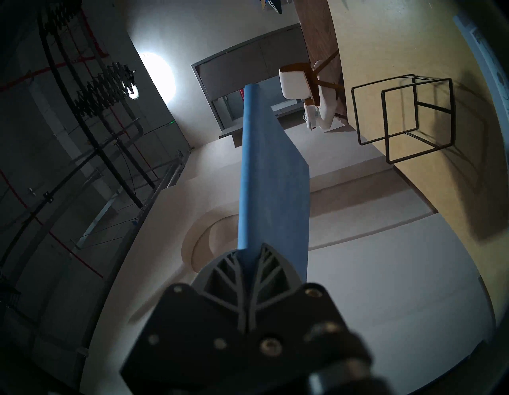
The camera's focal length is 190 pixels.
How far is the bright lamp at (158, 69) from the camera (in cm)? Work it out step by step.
True span ~ 94.9 cm
Edges: (149, 52), (173, 96)
Apparent span = sqrt((173 - 149)**2 + (96 - 52)**2) = 50 px
Distance from the camera = focal length * true span / apparent span = 190 * 94.9 / 50 = 360.6 cm
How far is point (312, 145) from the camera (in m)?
2.308
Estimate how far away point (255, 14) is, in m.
2.836
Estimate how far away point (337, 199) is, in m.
1.807
